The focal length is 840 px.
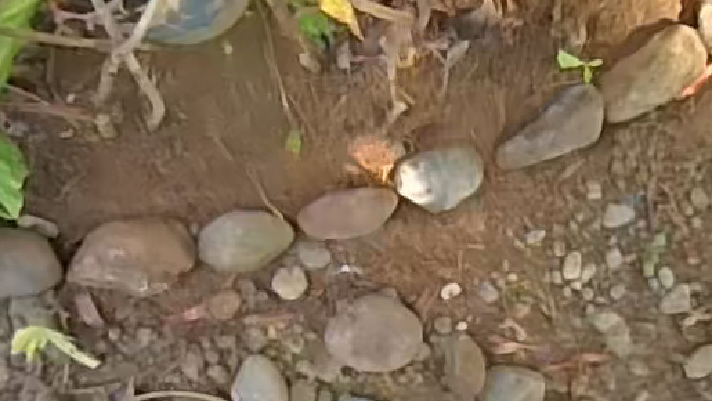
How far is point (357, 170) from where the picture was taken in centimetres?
105.3

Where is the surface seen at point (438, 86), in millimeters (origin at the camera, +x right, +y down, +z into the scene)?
(104, -141, 1028)

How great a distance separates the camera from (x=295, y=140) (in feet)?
3.363

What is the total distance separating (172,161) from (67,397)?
0.320m

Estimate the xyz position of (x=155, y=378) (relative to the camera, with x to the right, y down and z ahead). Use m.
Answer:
(-0.245, 0.220, 1.086)

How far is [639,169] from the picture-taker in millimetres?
1068

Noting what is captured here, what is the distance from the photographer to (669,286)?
1.054m

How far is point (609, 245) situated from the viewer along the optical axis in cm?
106.4

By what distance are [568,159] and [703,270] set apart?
0.731 feet

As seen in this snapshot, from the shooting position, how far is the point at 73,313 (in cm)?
107.2

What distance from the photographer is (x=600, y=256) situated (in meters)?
1.065

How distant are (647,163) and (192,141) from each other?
22.74 inches

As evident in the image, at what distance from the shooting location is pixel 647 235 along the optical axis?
106.2cm

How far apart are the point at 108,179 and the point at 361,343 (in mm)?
363

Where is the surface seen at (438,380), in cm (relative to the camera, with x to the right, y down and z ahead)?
(10.8, 22.9, 107.7)

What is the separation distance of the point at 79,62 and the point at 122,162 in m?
0.127

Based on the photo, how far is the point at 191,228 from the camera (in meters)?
1.072

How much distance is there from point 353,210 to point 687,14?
51.7 cm
